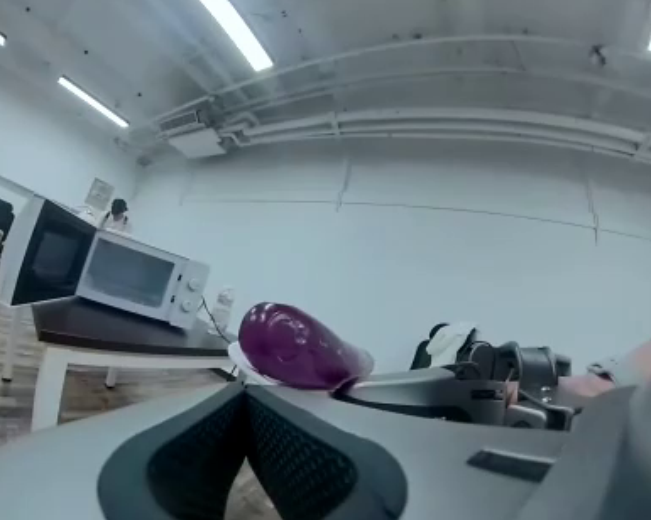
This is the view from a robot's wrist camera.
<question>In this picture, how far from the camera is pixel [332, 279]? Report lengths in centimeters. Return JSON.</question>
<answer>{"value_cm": 247.1}</answer>
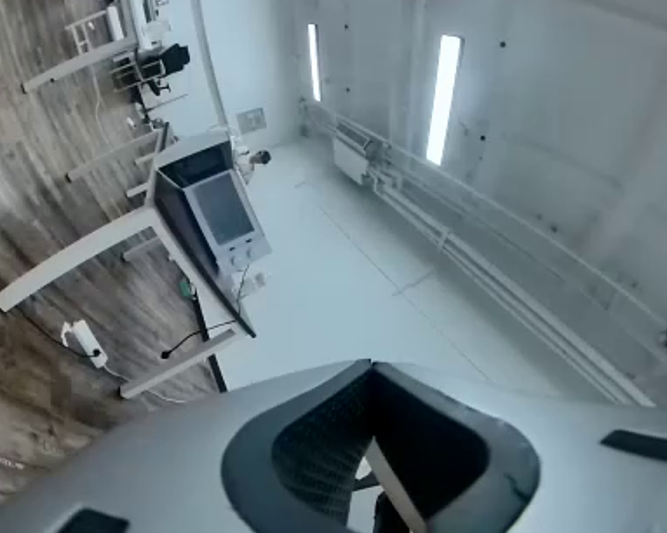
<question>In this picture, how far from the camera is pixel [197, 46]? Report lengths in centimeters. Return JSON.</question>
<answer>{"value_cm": 319.9}</answer>
